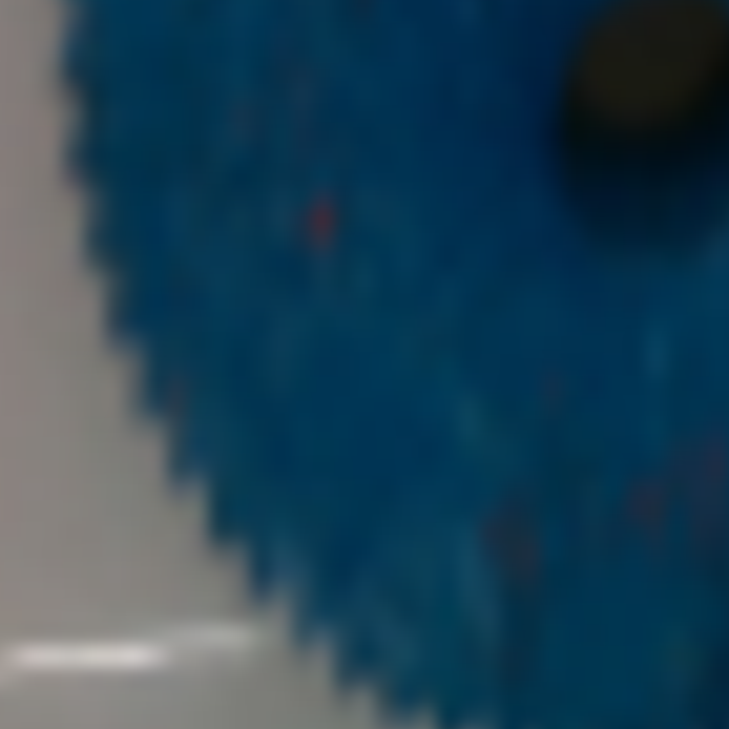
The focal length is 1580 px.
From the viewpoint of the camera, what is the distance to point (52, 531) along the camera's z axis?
29.3cm

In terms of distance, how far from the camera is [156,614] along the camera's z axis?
0.294 meters

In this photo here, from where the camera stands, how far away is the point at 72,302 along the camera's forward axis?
0.284 m

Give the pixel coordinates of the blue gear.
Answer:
(635, 135)

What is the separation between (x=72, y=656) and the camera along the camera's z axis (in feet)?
0.979

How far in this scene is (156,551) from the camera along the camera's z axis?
0.956ft

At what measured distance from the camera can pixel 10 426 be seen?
11.42 inches

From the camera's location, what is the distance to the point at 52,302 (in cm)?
28.4
